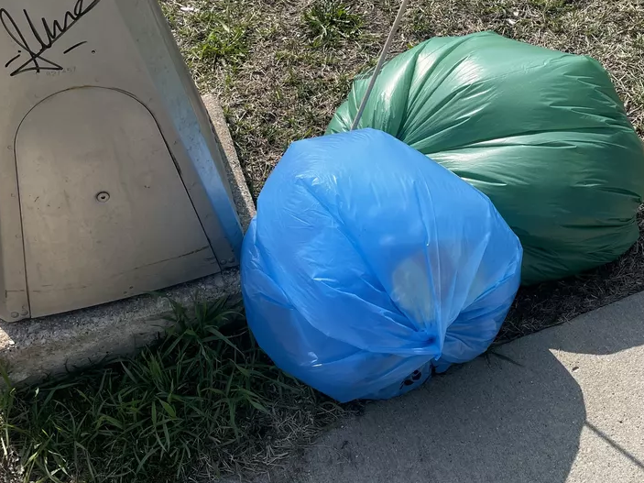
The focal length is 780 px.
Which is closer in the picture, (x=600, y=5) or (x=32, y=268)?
(x=32, y=268)

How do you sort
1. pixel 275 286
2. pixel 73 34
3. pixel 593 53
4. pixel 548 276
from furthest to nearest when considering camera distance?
pixel 593 53, pixel 548 276, pixel 275 286, pixel 73 34

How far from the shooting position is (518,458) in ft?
7.48

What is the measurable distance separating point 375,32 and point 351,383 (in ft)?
6.38

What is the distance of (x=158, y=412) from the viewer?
2375 millimetres

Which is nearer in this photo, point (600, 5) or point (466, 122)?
point (466, 122)

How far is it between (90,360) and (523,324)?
1.39m

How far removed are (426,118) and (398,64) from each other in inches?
11.4

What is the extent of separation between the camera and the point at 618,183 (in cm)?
245

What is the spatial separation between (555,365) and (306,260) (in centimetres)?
96

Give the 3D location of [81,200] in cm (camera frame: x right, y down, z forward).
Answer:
(-64, -11, 214)

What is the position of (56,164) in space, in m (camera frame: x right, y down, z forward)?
(-0.67, -0.20, 2.03)

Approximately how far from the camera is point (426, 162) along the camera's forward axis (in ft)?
7.10

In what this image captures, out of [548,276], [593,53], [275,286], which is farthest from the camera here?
[593,53]

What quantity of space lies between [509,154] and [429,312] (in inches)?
27.8

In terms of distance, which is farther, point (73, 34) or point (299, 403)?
point (299, 403)

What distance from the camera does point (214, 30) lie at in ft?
11.7

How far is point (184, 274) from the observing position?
2468mm

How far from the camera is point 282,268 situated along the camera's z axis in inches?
82.9

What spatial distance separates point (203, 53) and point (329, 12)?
0.62 m

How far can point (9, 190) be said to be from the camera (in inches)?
80.6

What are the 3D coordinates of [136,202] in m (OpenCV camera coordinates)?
(-0.51, -0.11, 2.20)

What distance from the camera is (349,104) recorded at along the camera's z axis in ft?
9.26
